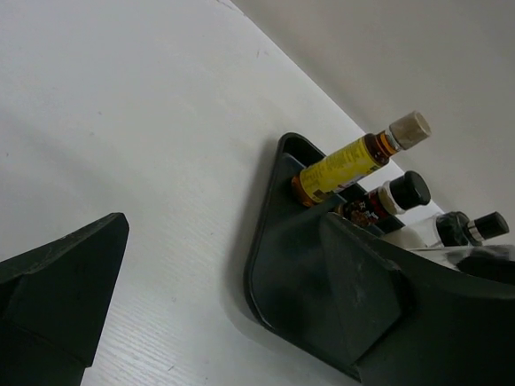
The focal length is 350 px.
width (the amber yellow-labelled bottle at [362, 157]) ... 3.5 centimetres
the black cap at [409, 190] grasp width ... 3.9 centimetres
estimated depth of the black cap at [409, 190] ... 36.0 centimetres
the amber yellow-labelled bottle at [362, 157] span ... 15.1 centimetres
